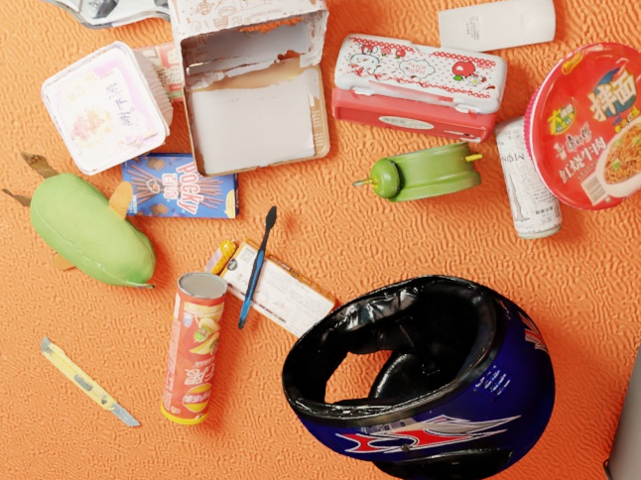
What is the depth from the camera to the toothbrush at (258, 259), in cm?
123.3
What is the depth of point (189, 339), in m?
1.238
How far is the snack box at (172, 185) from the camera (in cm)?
123.1
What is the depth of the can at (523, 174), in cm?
112.8
